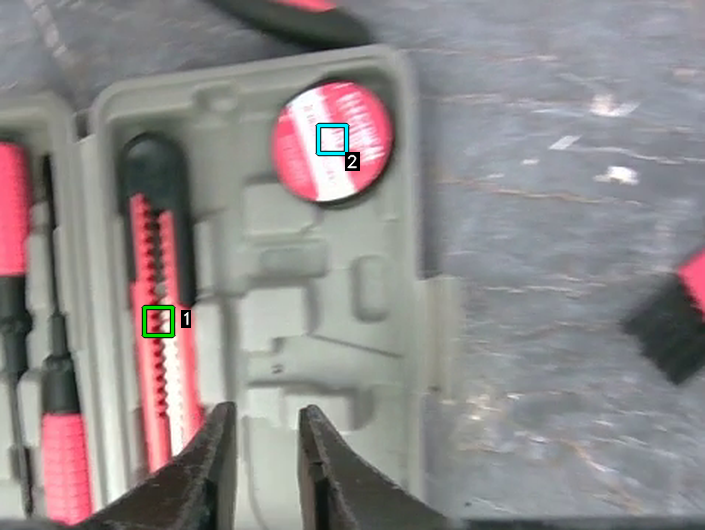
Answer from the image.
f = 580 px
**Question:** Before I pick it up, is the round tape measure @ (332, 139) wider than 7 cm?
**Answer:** No

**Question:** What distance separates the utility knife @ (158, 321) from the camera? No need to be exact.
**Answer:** 23 cm

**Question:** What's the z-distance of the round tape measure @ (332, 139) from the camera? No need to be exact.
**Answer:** 21 cm

